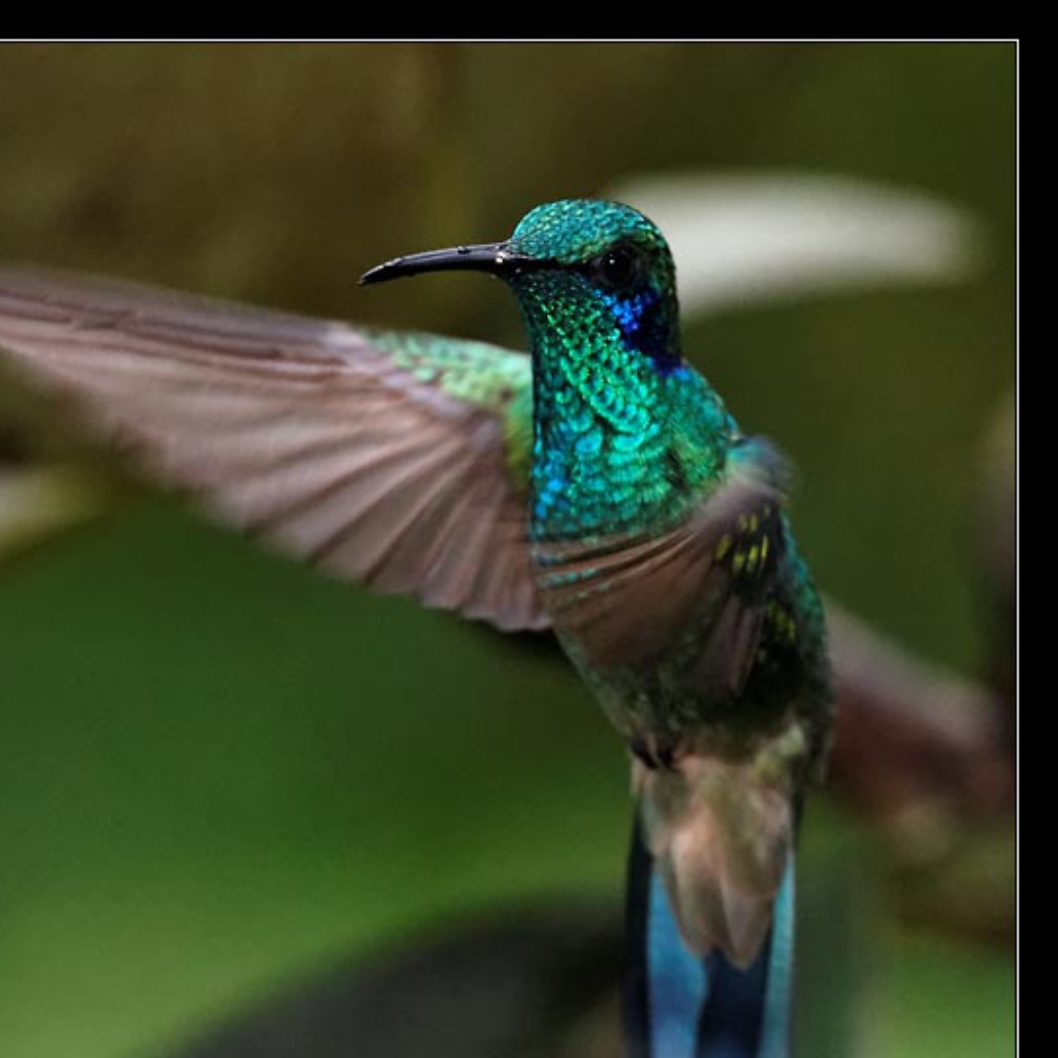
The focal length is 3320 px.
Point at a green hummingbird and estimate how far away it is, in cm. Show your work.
Pixel: (525, 544)
Edge pixels: (0, 270), (791, 990)
Size in the image = sqrt((791 - 0)^2 + (990 - 270)^2) = 1070 px
True size: about 10.2 cm
Distance from the camera = focal length * true size / size in the image = 3320 * 10.2 / 1070 = 31.6 cm
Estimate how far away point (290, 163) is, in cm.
37.5
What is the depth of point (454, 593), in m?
0.32
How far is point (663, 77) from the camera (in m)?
0.41
